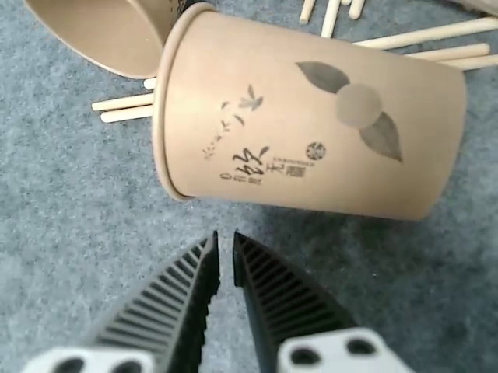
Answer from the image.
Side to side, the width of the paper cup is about 5.0 centimetres.
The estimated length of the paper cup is 8.1 centimetres.
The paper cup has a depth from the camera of 9.1 centimetres.
